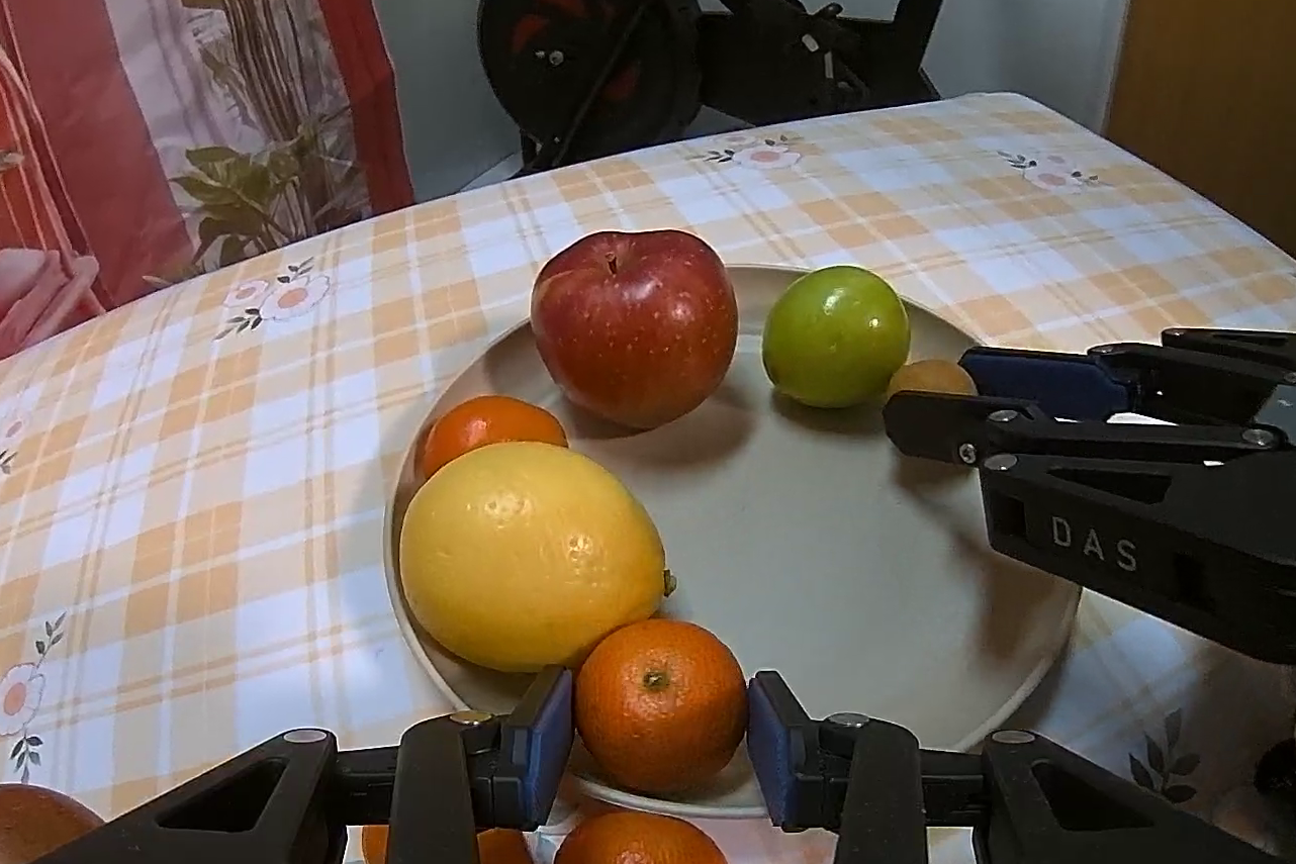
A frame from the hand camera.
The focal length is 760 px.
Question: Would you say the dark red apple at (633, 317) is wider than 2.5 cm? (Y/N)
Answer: Y.

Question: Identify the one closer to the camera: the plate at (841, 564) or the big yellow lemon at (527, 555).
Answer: That would be the big yellow lemon.

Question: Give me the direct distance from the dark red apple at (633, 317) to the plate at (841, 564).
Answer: Just about 90 mm.

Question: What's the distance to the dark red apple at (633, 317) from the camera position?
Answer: It's 203 mm away.

